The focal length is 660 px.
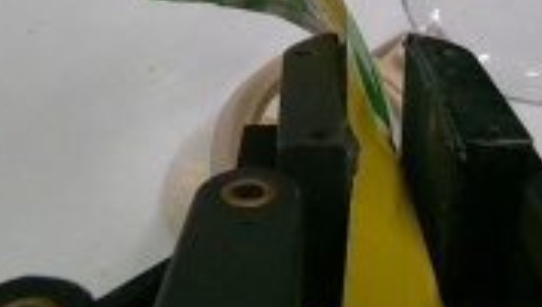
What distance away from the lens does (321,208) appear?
0.084 metres

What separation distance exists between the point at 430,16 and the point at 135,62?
0.138 meters

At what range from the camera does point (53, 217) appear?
267 mm

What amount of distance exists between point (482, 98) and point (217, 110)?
21.9cm

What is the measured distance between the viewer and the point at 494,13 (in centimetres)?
20.4

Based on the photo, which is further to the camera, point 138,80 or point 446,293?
point 138,80

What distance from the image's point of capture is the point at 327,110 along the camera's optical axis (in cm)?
8.9

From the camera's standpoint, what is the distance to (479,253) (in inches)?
3.30

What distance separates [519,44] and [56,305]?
0.592ft

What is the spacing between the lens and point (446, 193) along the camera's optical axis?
0.272ft

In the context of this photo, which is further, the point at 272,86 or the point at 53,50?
the point at 53,50

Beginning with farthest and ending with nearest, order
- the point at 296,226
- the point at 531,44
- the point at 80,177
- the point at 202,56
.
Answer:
the point at 202,56
the point at 80,177
the point at 531,44
the point at 296,226

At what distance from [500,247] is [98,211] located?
8.42 inches

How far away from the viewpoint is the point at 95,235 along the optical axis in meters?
0.271

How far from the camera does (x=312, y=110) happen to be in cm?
8.9

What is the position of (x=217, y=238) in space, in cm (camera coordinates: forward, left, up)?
(6.9, 0.5, -0.9)

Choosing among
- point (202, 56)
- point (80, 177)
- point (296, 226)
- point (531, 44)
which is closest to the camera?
point (296, 226)

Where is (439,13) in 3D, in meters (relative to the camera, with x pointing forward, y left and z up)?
(0.209, -0.055, 0.046)

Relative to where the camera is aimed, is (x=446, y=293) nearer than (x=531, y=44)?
Yes

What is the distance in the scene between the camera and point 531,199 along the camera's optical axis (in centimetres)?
7.3

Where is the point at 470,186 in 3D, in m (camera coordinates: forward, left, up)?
(0.080, -0.024, -0.004)

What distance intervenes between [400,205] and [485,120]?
19 mm
